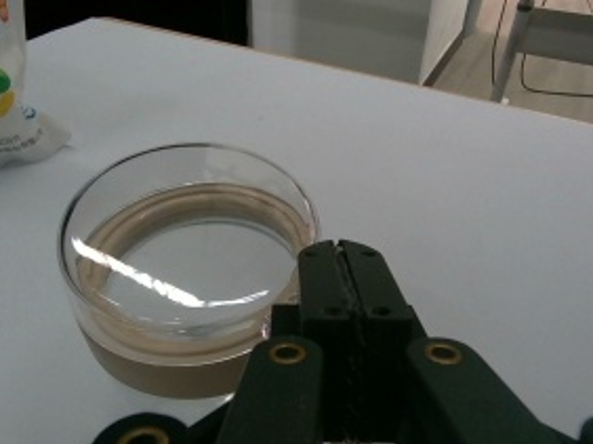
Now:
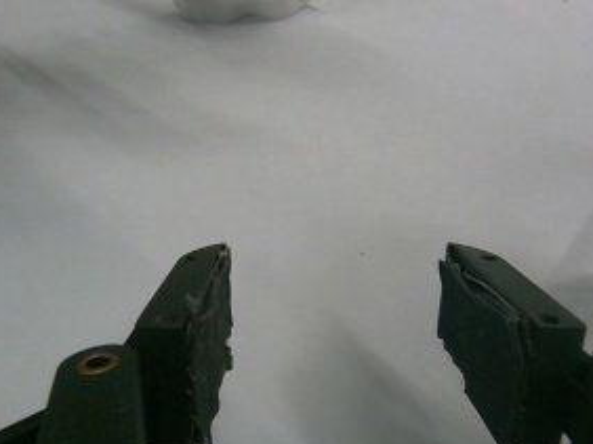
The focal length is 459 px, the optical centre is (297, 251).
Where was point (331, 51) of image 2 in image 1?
[76, 186]
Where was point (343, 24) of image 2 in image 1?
[91, 159]
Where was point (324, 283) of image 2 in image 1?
[33, 374]
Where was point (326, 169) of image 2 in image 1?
[52, 287]
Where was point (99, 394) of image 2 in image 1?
on the gripper
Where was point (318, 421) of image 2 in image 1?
out of view
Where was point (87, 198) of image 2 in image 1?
out of view
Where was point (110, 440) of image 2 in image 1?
on the gripper
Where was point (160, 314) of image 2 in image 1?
on the gripper
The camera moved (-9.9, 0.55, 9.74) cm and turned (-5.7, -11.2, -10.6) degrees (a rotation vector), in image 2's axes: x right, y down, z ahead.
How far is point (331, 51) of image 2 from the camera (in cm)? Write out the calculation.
Same point in image 1: (76, 186)
Lens distortion: small
Without the rotation = (76, 186) rotated by (5.7, 11.2, 10.6) degrees = (193, 115)
Disparity in x = 193 - 331 = -138 px
Pixels from centre = 193 - 297 = -104 px
Depth = (focal length × move right - pixels from centre × move ahead) / disparity = (459 × (-9.9) - (-104) × 9.74) / (-138) = (-4544.1 - (-1012.96)) / (-138) = -3531.14 / (-138) = 25.6 cm
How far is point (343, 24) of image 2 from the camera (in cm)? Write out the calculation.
Same point in image 1: (91, 159)
Lens distortion: small
Without the rotation = (91, 159) rotated by (5.7, 11.2, 10.6) degrees = (210, 90)
Disparity in x = 210 - 343 = -133 px
Pixels from centre = 210 - 297 = -87 px
Depth = (focal length × move right - pixels from centre × move ahead) / disparity = (459 × (-9.9) - (-87) × 9.74) / (-133) = (-4544.1 - (-847.38)) / (-133) = -3696.72 / (-133) = 27.8 cm
